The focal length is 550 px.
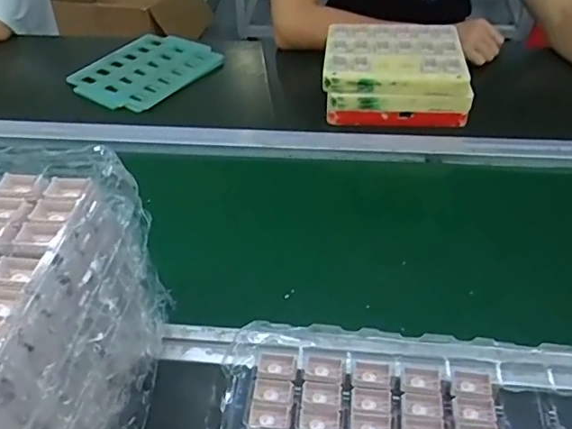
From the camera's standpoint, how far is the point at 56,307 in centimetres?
35.9

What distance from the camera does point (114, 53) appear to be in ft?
3.23

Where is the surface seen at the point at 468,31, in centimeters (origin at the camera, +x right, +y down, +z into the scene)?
(31.6, -31.5, 95.4)

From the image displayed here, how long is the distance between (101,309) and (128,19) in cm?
196.0

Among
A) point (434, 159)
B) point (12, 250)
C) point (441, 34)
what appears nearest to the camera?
point (12, 250)

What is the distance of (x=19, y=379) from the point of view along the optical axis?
0.33 metres

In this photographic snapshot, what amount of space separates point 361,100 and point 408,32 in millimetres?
165

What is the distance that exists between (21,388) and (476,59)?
860 mm

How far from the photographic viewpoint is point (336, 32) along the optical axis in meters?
0.87

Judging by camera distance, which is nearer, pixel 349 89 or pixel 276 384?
pixel 276 384

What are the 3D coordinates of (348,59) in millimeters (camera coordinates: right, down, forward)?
(89, -220, 785)

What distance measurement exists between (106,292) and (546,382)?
377 millimetres

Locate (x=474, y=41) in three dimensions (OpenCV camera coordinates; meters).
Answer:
(0.321, -0.294, 0.940)

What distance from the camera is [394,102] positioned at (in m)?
0.78

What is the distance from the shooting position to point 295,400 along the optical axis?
47.4 cm

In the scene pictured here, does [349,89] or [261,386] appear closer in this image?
[261,386]

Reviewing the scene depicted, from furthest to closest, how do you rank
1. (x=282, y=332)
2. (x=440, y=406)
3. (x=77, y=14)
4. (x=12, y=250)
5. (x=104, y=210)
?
(x=77, y=14)
(x=282, y=332)
(x=440, y=406)
(x=104, y=210)
(x=12, y=250)

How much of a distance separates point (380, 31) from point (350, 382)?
58.2cm

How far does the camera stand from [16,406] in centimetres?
32.9

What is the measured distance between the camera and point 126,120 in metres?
0.85

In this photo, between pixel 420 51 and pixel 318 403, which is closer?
pixel 318 403

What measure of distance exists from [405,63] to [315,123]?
0.16 meters

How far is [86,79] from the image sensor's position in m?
0.92
